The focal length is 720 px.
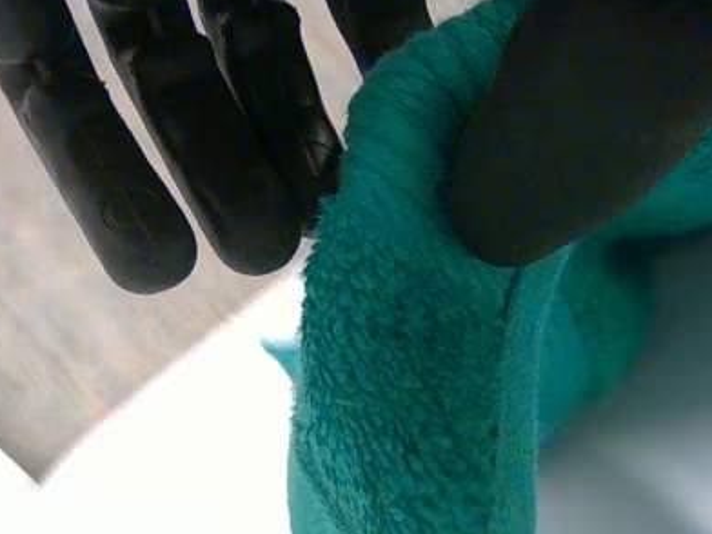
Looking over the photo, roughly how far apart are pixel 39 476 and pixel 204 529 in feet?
1.21

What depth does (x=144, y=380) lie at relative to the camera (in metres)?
0.66

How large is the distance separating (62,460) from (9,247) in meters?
0.20

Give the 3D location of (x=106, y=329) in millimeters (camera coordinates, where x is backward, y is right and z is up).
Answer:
(-640, -227, -57)

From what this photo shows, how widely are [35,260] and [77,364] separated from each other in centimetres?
10.1

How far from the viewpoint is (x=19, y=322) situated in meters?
0.62

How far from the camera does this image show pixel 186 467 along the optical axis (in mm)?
433

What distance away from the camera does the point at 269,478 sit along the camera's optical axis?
35.3 centimetres

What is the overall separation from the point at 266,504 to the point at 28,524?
1.076 ft

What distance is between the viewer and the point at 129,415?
24.16 inches

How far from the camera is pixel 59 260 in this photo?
61.9cm

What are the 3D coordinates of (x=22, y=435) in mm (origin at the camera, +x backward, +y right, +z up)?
(-642, -307, -155)

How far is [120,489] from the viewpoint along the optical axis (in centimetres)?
47.5

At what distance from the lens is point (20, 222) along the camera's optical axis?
606 millimetres

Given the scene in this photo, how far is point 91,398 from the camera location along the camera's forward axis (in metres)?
0.65

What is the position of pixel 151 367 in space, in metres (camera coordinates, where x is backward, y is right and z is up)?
(-0.655, -0.190, -0.094)
